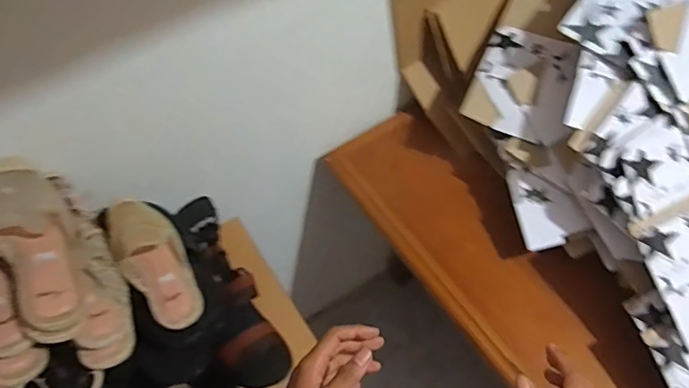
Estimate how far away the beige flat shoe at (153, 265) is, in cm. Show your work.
Edges: (126, 200), (184, 328)
Physical span parallel to the image plane ≈ 20.3 cm
Span in pixels = √((184 - 126)² + (328 - 200)²) = 141 px
Focal length ≈ 510 px
Distance = focal length × physical span / span in pixels = 510 × 20.3 / 141 = 73.4 cm
